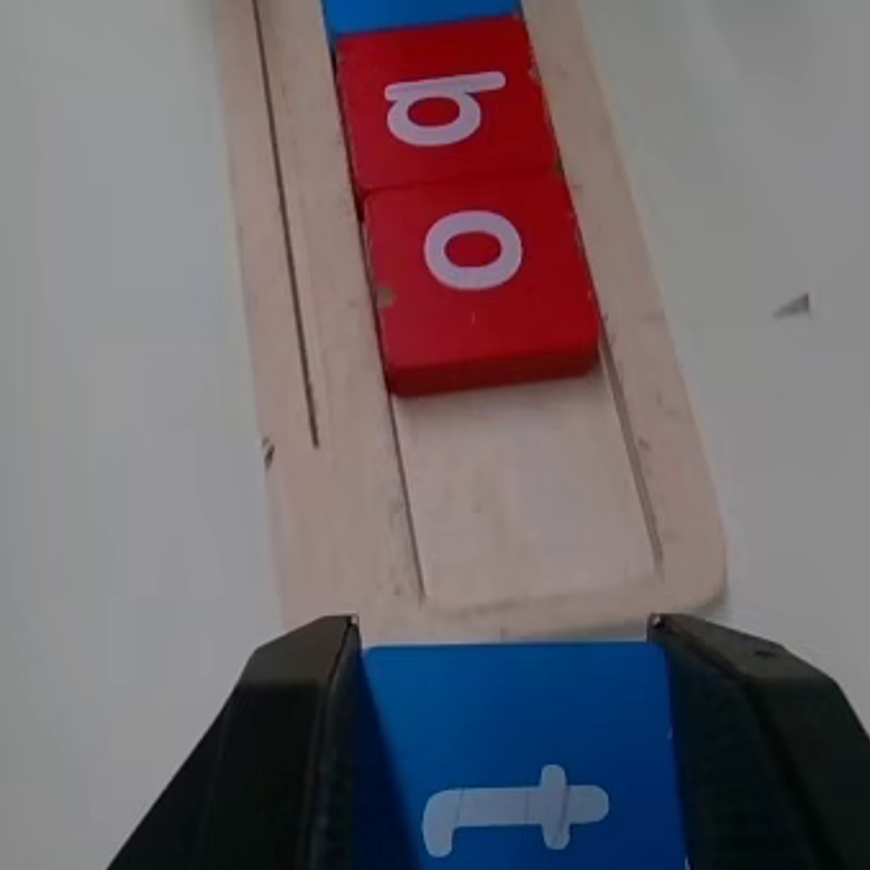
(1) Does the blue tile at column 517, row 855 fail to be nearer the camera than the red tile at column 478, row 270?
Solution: no
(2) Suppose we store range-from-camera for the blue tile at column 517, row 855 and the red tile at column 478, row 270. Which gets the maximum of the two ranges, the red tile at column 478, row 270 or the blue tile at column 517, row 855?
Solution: the red tile
